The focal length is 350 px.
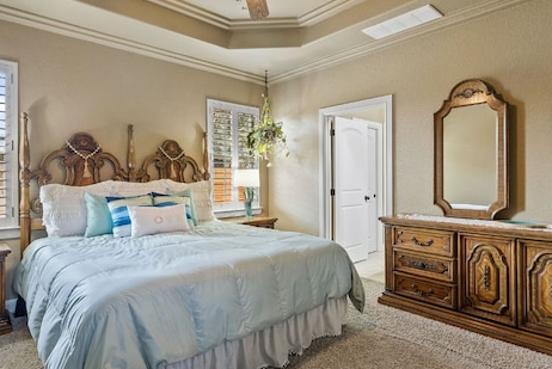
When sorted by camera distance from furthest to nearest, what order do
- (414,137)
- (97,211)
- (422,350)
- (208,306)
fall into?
(414,137)
(97,211)
(422,350)
(208,306)

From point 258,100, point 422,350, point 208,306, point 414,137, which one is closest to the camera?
point 208,306

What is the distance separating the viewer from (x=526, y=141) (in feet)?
10.0

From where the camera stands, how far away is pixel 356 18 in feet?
11.7

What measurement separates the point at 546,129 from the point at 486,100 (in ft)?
1.68

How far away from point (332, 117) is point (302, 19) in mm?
1305

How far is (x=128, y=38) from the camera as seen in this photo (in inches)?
151

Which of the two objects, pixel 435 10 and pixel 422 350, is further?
pixel 435 10

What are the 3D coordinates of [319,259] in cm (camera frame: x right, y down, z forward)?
(32, 55, 258)

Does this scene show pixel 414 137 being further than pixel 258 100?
No

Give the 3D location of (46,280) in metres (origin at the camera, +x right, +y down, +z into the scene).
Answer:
(-1.43, 0.59, 2.11)

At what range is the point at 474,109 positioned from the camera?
131 inches

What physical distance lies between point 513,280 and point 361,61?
2788 millimetres

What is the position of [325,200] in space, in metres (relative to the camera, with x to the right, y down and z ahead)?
(0.66, 0.21, 4.74)

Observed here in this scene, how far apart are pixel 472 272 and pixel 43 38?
4.50 meters

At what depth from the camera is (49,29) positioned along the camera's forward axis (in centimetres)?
338

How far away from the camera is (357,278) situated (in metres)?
2.88

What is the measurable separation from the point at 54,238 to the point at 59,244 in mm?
341

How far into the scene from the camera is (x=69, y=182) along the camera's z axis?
136 inches

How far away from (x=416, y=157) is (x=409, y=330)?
1770 mm

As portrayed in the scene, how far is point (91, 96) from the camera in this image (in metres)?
3.67

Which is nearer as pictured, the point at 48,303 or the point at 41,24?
the point at 48,303

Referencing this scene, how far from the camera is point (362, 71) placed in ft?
13.9
